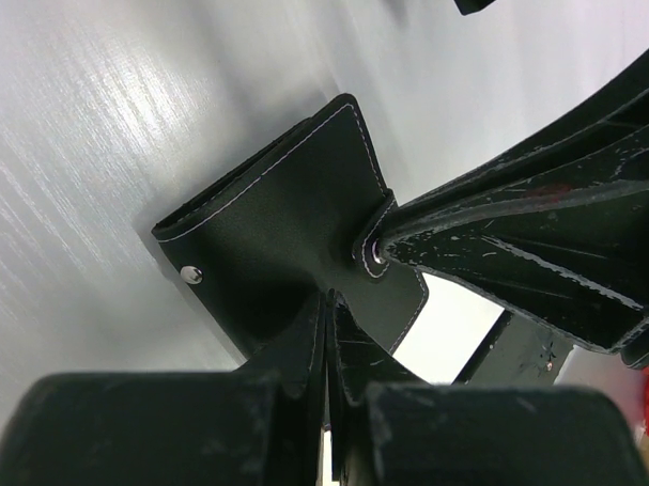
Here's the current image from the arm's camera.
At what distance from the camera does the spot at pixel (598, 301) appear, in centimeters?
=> Roughly 13.4 cm.
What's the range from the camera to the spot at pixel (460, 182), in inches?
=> It's 5.4 in away.
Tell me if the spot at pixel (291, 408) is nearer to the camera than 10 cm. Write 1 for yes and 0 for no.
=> 1
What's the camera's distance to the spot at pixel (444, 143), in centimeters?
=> Looks like 21.2 cm.
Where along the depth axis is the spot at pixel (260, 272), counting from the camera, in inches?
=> About 5.2 in.
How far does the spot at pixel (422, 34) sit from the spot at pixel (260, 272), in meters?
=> 0.134 m or so.
